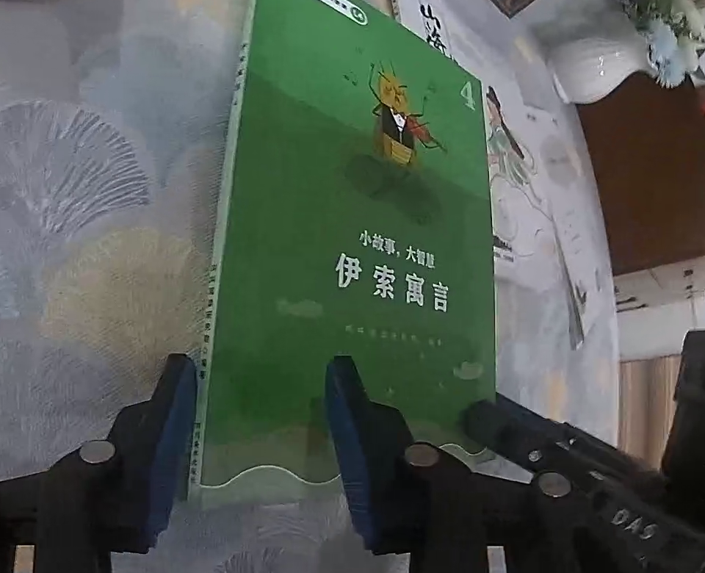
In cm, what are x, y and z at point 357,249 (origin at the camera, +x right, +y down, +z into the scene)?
(0.2, -1.3, 16.2)

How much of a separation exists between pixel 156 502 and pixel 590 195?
2.061 ft

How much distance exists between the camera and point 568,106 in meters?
0.615

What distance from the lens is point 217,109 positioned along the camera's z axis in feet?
0.439

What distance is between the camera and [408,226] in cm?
18.6

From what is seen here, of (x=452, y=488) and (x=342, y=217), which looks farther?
(x=342, y=217)

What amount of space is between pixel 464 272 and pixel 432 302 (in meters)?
0.032

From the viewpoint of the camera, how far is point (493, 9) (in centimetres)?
44.1

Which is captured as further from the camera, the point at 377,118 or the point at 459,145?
the point at 459,145

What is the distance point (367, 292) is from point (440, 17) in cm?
24.0

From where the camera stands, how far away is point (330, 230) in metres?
0.154

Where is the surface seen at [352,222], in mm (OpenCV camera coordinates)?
(0, -23, 163)

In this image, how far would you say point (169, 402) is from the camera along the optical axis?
88 millimetres

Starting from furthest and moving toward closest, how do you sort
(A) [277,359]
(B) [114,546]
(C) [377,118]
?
1. (C) [377,118]
2. (A) [277,359]
3. (B) [114,546]

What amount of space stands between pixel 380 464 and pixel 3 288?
91mm

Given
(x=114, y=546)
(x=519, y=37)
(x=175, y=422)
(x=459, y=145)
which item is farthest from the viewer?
(x=519, y=37)

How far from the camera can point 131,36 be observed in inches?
4.46

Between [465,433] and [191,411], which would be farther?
[465,433]

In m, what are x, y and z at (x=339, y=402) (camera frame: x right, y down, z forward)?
(-0.002, 0.027, 0.104)

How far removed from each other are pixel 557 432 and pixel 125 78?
0.204 m

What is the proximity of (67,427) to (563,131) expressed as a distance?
1.932 feet

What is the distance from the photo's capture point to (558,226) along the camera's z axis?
37.3 centimetres

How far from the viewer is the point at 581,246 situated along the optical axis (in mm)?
433
